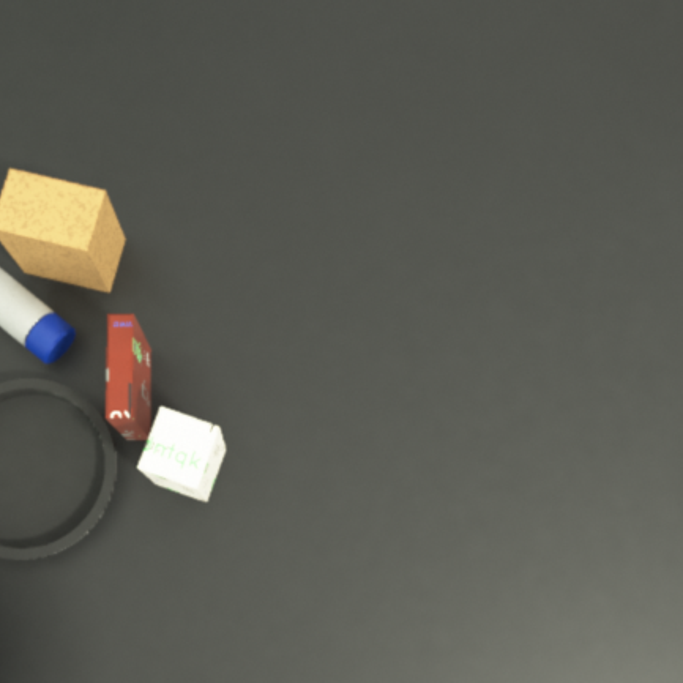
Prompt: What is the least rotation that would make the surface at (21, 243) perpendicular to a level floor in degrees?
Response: 0

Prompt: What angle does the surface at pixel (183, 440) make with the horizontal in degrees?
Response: 0

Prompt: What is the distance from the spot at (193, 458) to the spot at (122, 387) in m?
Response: 0.03

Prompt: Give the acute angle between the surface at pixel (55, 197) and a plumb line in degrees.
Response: 90

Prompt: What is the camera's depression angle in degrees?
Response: 76

